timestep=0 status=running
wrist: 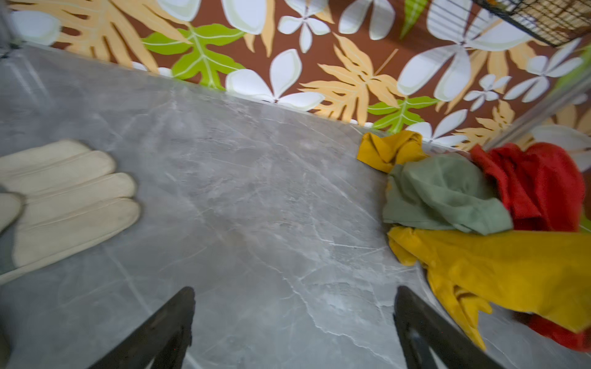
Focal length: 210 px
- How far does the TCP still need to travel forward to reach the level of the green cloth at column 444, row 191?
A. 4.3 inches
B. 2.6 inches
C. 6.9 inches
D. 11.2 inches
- C. 6.9 inches
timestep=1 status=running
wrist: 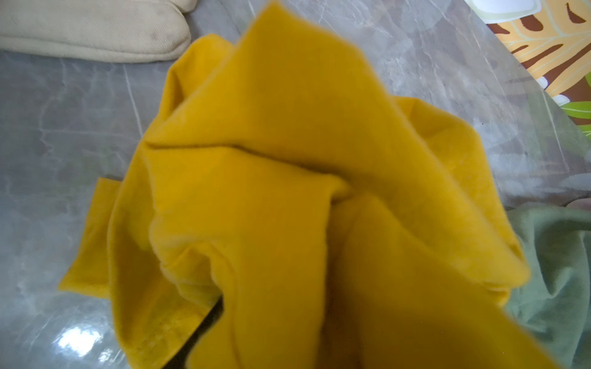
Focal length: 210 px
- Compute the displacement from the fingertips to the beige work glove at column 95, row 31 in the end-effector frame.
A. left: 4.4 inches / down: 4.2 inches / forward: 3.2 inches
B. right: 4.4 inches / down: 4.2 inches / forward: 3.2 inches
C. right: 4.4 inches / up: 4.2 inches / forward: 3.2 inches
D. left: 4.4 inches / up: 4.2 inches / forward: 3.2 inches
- D. left: 4.4 inches / up: 4.2 inches / forward: 3.2 inches
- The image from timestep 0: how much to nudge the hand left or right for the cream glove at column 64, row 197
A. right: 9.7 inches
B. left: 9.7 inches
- B. left: 9.7 inches
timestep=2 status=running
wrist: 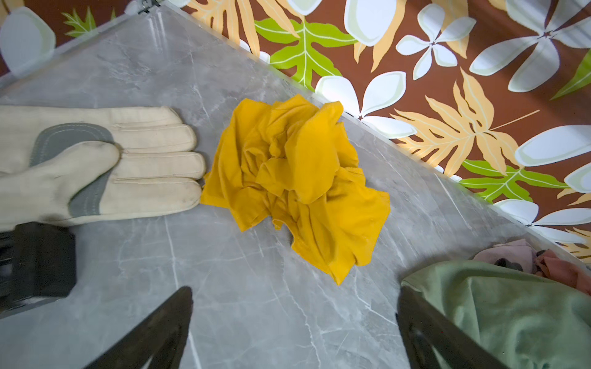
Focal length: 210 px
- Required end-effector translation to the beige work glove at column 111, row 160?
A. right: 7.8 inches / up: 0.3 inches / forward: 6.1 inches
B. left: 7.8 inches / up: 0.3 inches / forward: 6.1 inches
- B. left: 7.8 inches / up: 0.3 inches / forward: 6.1 inches
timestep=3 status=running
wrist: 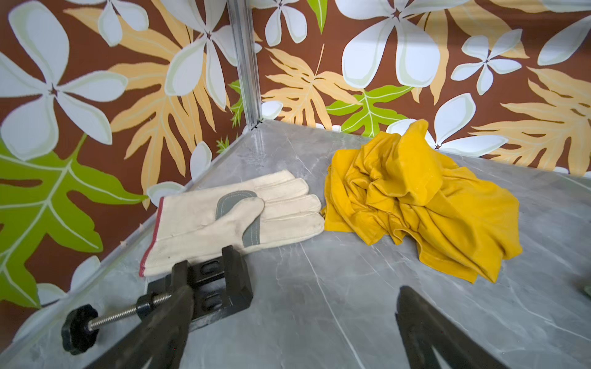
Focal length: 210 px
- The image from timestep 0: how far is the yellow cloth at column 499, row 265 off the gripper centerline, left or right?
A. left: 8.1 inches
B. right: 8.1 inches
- B. right: 8.1 inches
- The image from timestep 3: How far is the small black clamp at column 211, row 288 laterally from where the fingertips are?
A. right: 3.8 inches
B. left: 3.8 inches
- B. left: 3.8 inches
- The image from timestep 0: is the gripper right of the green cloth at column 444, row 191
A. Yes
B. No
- B. No
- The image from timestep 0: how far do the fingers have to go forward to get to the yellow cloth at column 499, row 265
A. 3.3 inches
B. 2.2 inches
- A. 3.3 inches
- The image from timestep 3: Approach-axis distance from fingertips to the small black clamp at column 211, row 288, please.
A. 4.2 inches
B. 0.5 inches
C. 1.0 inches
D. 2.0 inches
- A. 4.2 inches
